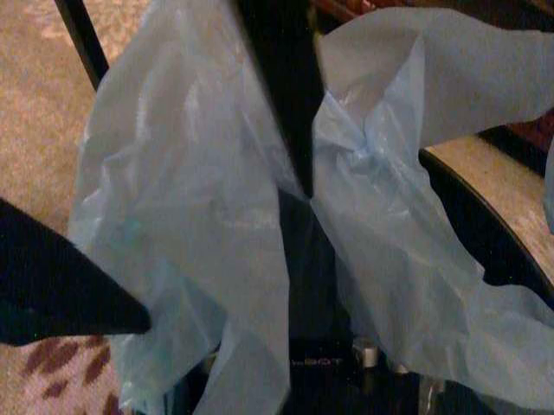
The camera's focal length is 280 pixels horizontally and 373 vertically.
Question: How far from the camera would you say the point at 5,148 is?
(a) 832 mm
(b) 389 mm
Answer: (b)

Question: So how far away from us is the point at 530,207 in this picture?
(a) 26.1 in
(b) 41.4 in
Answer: (a)

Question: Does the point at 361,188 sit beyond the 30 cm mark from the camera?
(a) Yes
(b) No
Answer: (b)

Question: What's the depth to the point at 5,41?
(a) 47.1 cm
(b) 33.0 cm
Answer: (a)

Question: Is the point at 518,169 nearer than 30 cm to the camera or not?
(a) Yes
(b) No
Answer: (b)

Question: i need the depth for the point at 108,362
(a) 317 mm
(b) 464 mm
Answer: (a)

